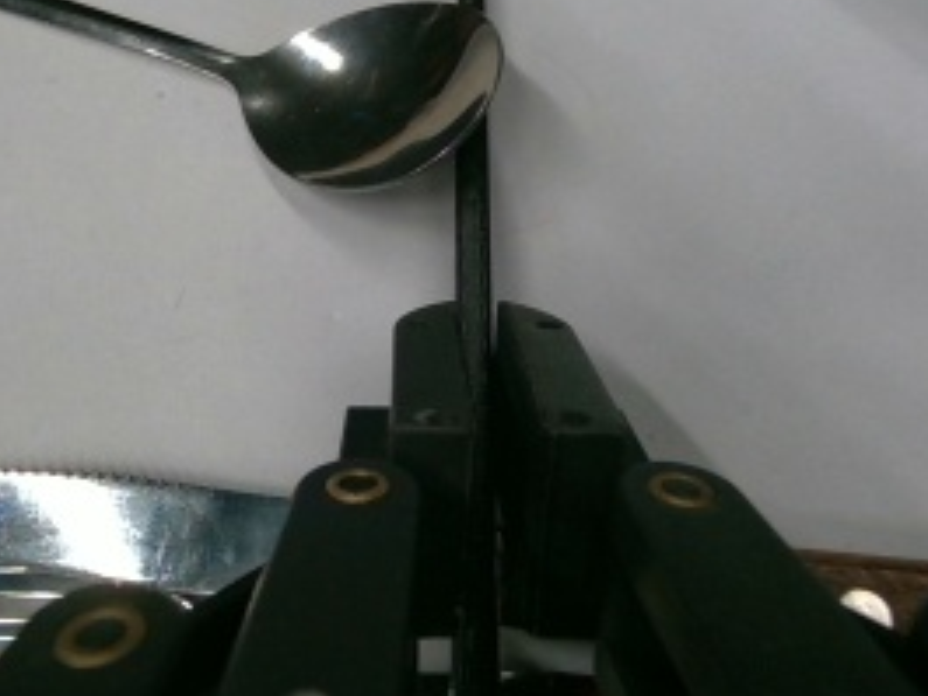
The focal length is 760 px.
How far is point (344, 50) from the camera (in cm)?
12.7
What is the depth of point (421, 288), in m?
0.12
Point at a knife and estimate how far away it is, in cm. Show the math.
Position in the image: (71, 522)
Endpoints: (50, 564), (60, 474)
Span in the image = √((60 - 50)² + (564 - 474)²) = 91 px
True span ≈ 1.3 cm
Depth = focal length · true span / span in the image = 760 · 1.3 / 91 = 10.9 cm
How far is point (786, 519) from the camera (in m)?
0.10
